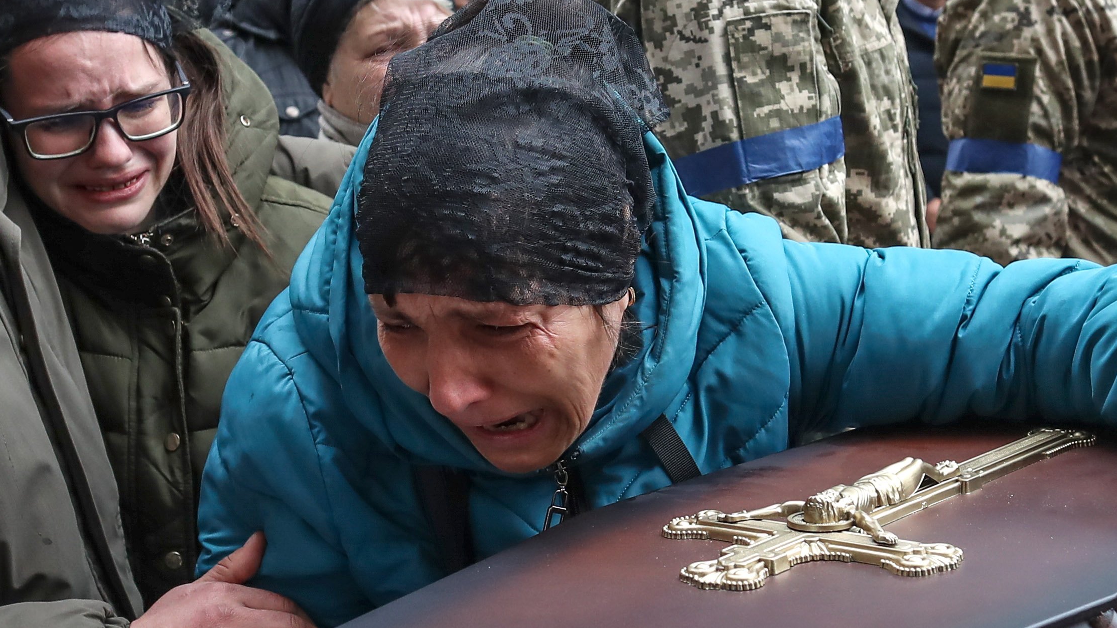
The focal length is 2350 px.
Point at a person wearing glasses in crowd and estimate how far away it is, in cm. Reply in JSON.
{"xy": [145, 195], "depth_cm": 206.1}
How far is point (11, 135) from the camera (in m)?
2.050
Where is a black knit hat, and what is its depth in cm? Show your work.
Location: (513, 157)
Edges: (427, 294), (603, 11)
Size in the image = √((603 - 427)² + (294 - 11)²) = 333 px
Actual size ≈ 22.5 cm
Distance = focal length × actual size / size in the image = 2350 × 22.5 / 333 = 158.8 cm
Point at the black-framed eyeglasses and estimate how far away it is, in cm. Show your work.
Location: (87, 124)
Edges: (7, 129), (183, 107)
Size in the image = √((183 - 7)² + (129 - 107)²) = 177 px
Actual size ≈ 15.3 cm
Distance = focal length × actual size / size in the image = 2350 × 15.3 / 177 = 203.1 cm
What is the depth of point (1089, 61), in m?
2.822
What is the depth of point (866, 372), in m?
1.846
